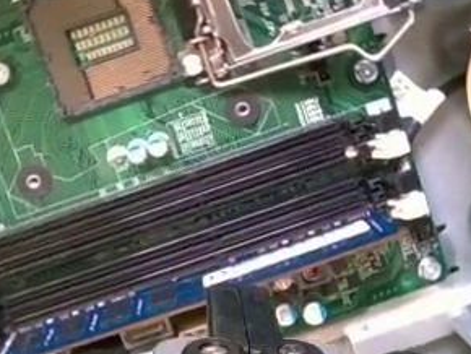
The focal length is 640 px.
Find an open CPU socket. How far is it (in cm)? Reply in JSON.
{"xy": [98, 44], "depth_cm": 21.4}
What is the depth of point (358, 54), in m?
0.216
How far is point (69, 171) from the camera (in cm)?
21.9
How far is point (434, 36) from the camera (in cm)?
22.5
